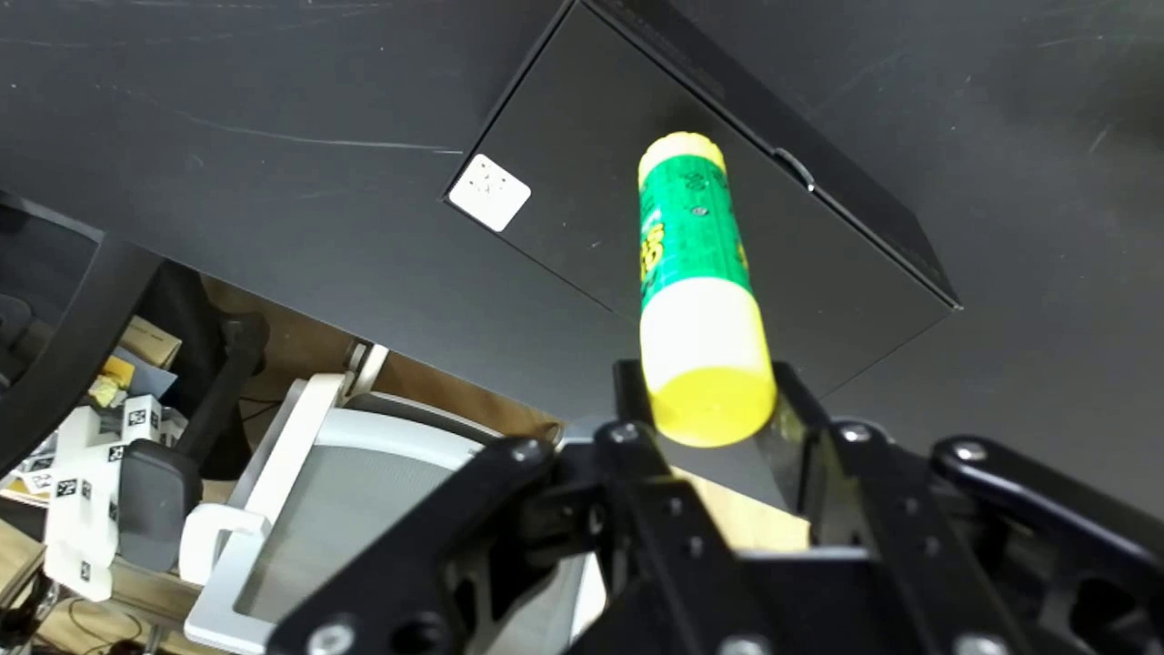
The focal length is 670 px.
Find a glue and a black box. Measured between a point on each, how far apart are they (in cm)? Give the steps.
Glue: at (696, 226), depth ≈ 18.6 cm
Black box: at (563, 174), depth ≈ 25.7 cm
Difference in the image plane ≈ 5.0 cm
Depth difference = 25.7 − 18.6 = 7.1 cm
Straight-line distance = √(difference in the image plane² + depth difference²) = √(5.0² + 7.1²) = 8.7 cm
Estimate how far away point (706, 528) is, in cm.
9.3
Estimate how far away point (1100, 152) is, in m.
0.30
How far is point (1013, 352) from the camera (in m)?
0.38
